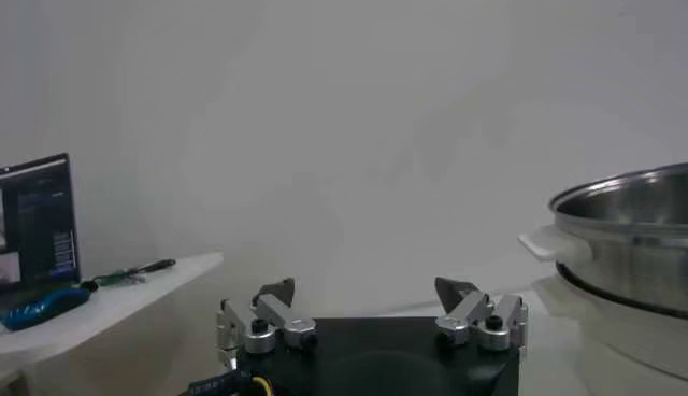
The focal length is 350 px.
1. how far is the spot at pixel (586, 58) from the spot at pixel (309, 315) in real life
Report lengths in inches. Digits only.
28.7
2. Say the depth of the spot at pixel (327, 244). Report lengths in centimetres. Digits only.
73.8
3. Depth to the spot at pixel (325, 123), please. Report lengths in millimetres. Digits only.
708
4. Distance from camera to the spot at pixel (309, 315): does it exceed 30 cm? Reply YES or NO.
YES
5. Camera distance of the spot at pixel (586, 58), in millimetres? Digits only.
625
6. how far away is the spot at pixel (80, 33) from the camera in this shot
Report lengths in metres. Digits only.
0.771
